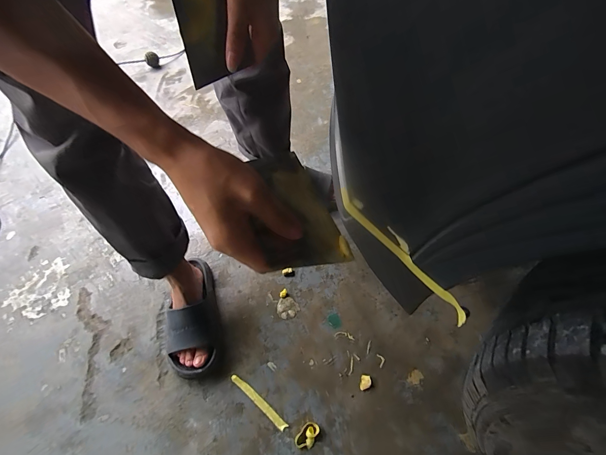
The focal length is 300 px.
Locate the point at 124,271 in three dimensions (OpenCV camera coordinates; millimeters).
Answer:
(-470, 115, 829)

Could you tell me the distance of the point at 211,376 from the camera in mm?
655

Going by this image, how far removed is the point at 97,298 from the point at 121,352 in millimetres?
170

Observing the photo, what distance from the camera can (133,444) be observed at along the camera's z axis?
0.603 m

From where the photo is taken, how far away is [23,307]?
799 millimetres

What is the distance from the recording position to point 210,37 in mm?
345

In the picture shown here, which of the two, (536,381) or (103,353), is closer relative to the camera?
(536,381)

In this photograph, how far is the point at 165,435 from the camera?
23.72 inches

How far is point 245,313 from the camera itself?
722mm

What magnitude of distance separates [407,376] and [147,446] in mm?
514

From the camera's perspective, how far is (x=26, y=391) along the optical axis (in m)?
0.679

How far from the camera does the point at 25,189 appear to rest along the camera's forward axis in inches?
40.54

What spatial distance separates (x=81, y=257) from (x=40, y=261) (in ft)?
0.341

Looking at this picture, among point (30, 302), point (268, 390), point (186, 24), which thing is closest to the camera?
point (186, 24)

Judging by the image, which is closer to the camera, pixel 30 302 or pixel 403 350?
pixel 403 350

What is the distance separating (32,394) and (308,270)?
63.3 centimetres

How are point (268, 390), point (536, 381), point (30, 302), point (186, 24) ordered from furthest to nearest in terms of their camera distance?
point (30, 302), point (268, 390), point (186, 24), point (536, 381)

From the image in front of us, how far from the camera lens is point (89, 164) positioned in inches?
16.82

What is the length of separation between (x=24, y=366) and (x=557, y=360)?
3.151 ft

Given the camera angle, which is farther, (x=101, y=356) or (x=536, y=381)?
(x=101, y=356)

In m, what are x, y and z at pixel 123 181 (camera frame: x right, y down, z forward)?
(-0.273, -0.071, 0.475)

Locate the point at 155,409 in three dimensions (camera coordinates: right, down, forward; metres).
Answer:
(-0.292, 0.361, 0.632)

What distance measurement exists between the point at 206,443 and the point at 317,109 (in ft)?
3.416
